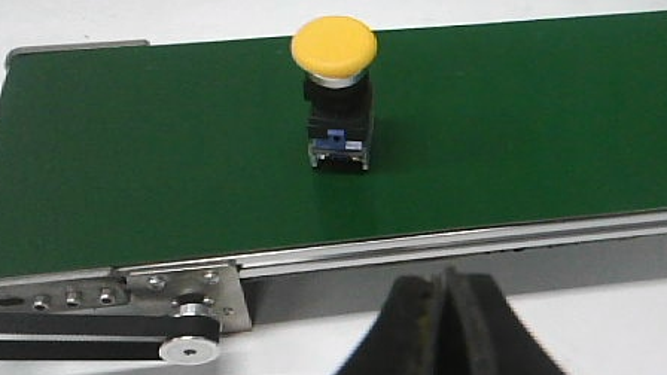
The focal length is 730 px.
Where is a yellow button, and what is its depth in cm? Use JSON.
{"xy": [334, 46], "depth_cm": 31.9}
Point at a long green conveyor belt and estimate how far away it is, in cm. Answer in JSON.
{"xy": [130, 155], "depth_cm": 37.5}
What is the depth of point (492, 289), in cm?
11.1
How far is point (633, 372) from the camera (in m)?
0.384
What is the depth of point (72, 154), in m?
0.374
